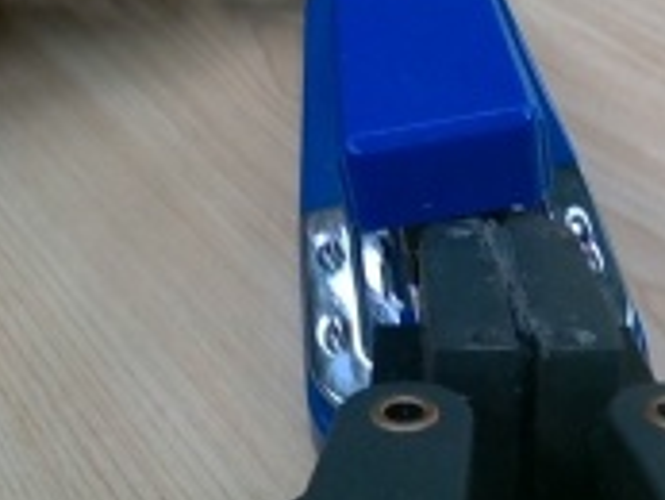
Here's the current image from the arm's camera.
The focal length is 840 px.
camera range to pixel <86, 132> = 21.1 centimeters.
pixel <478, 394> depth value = 7.9 centimeters.
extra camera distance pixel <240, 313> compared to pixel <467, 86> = 5.5 centimeters.
